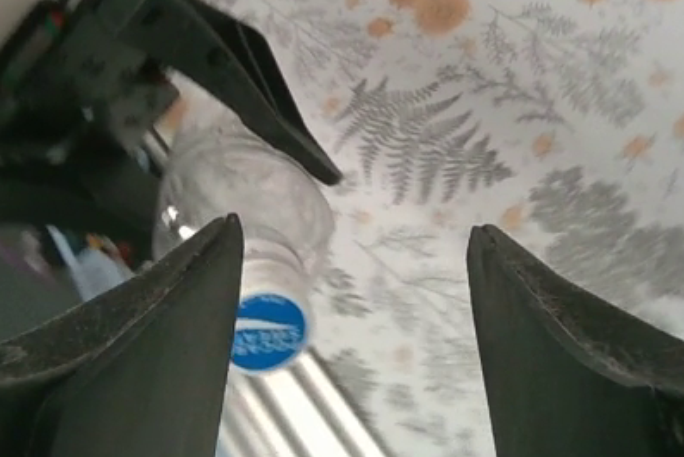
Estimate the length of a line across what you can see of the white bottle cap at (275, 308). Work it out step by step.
Actual size: about 3.6 cm
Edges: (268, 370), (284, 247)
Size in the image = sqrt((284 - 268)^2 + (370 - 247)^2) = 124 px
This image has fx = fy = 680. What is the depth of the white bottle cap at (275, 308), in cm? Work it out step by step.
Distance = focal length * actual size / size in the image = 680 * 3.6 / 124 = 19.7 cm
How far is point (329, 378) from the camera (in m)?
0.47
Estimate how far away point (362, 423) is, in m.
0.45
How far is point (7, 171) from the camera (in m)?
0.23
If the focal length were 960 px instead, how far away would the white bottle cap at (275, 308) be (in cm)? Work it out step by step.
Distance = focal length * actual size / size in the image = 960 * 3.6 / 124 = 27.9 cm
